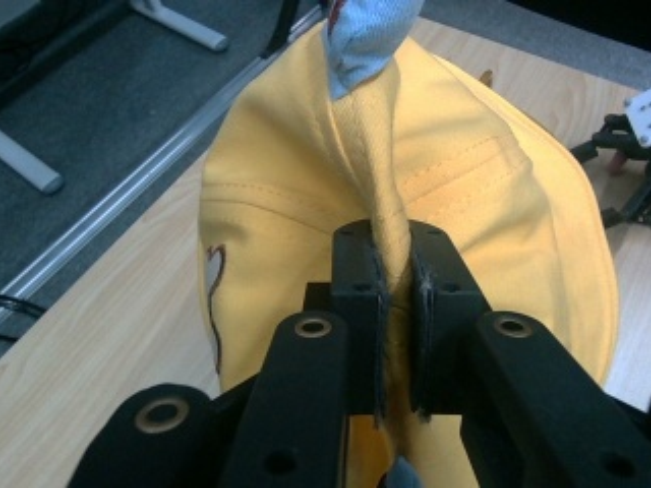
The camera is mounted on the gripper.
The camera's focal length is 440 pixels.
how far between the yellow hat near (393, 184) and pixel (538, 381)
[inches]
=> about 2.1 inches
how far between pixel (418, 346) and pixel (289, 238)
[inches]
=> about 2.5 inches
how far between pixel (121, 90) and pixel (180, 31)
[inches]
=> about 12.5 inches
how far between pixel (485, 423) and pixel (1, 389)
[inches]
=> about 20.7 inches
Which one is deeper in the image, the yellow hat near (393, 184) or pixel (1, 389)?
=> pixel (1, 389)
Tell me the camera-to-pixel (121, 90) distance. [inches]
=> about 61.8 inches
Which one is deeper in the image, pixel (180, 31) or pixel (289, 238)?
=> pixel (180, 31)
